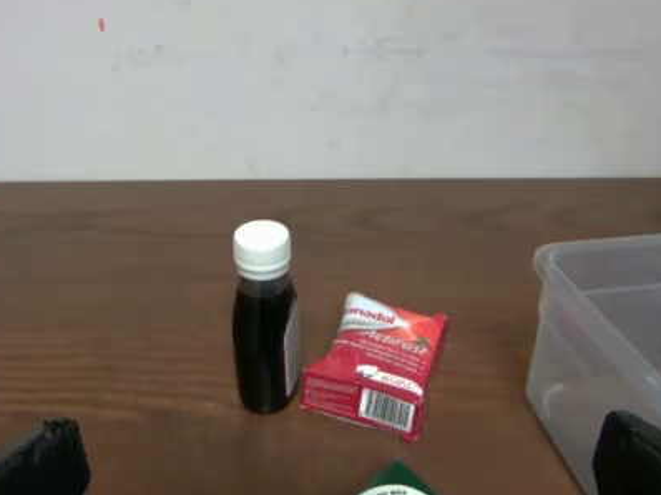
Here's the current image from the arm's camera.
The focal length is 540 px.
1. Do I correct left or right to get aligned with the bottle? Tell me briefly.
Left, no doubt.
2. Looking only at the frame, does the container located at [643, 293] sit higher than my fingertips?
Yep.
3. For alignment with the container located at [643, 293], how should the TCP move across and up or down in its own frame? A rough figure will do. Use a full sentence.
The gripper should go 7 in to the right and 3 in down.
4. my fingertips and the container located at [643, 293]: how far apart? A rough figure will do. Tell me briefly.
Distance is 11 in.
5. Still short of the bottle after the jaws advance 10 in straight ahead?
nope
